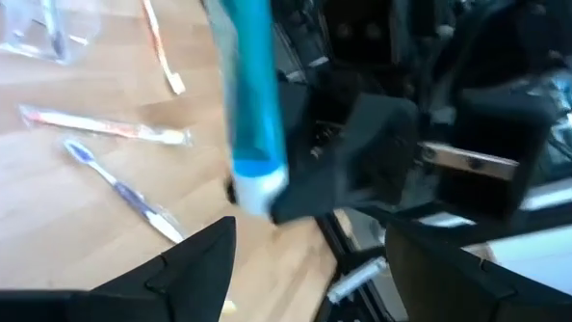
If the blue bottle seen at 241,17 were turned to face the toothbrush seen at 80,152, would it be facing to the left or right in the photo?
Left.
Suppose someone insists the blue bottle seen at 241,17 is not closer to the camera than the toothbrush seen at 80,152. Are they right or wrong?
Wrong.
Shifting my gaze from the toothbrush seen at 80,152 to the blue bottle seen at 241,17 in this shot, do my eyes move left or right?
Right.
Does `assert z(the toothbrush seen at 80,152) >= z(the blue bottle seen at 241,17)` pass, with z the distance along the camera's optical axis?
Yes.
